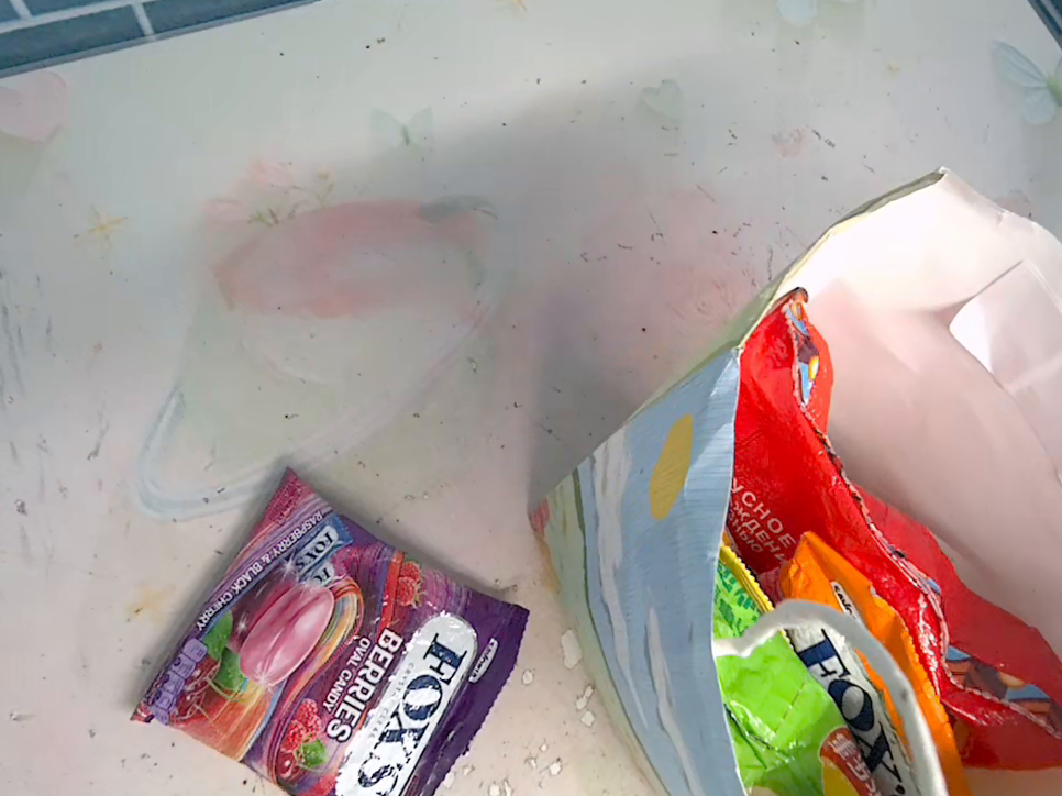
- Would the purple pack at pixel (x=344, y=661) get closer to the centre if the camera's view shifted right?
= no
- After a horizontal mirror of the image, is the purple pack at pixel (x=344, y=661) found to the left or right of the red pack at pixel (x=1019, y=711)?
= right
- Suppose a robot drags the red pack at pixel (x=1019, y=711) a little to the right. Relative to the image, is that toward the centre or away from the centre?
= away from the centre
